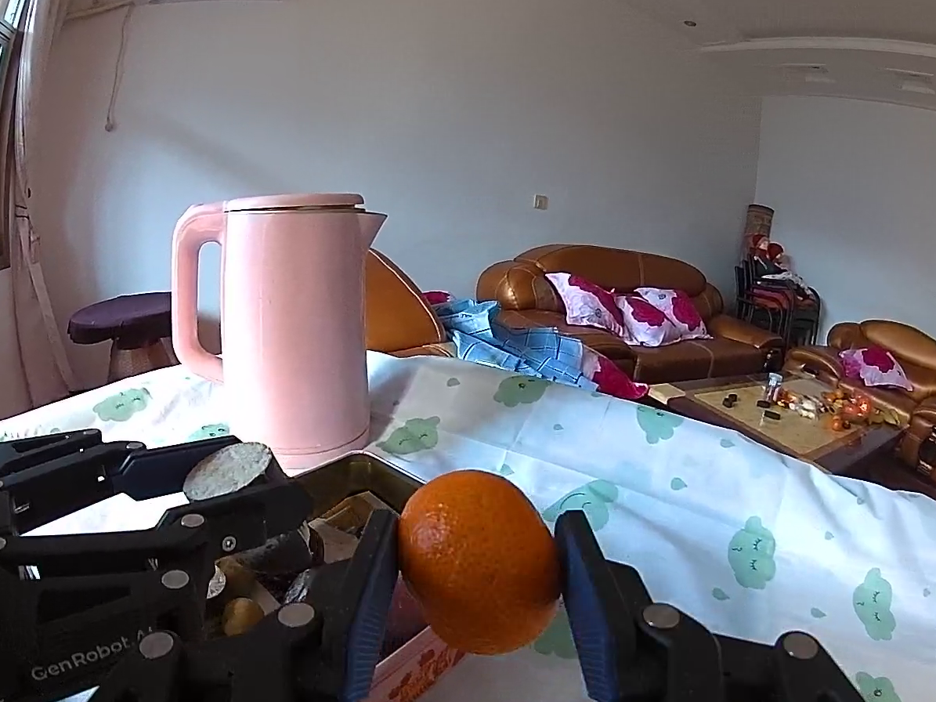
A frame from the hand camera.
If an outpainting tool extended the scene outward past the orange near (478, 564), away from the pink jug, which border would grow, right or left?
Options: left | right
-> right
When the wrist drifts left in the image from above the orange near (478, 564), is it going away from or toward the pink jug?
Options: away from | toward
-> toward
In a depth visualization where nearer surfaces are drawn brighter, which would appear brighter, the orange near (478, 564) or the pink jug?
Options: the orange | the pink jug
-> the orange
